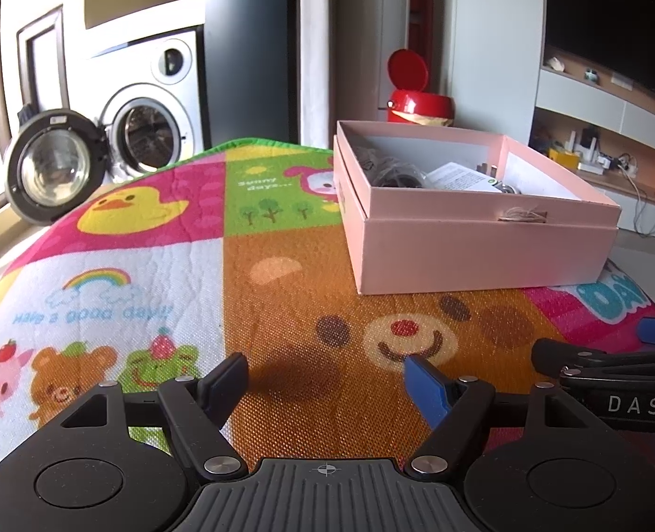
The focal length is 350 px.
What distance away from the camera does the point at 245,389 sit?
0.14 meters

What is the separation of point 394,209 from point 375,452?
0.12 metres

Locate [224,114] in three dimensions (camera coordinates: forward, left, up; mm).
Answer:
(1176, 378, 562)

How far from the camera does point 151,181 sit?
0.38m

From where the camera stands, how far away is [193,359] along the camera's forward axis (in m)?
0.17

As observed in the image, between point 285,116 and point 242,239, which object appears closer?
point 242,239

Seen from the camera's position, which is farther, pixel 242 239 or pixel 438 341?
pixel 242 239

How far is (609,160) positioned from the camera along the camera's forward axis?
5.291 ft

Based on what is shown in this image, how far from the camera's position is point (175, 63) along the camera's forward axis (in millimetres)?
1057

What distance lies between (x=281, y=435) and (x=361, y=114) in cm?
140.9

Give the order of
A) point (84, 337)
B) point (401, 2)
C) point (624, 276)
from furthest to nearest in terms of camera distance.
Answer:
1. point (401, 2)
2. point (624, 276)
3. point (84, 337)

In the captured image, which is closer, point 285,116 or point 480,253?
point 480,253

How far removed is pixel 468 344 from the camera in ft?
0.58

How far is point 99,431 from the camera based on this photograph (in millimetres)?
61

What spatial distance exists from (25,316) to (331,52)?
1173mm

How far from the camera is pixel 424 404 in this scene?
118 mm

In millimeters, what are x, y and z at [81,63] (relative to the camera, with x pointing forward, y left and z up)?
(1084, 1094, 923)

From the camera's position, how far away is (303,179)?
0.37m

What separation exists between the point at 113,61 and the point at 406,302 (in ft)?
5.01

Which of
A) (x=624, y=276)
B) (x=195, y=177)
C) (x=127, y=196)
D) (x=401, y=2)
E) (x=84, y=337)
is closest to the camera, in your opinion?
(x=84, y=337)

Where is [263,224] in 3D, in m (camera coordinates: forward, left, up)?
(0.289, 0.053, 0.034)

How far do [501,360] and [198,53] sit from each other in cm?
132.1

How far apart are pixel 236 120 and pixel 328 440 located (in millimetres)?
1261
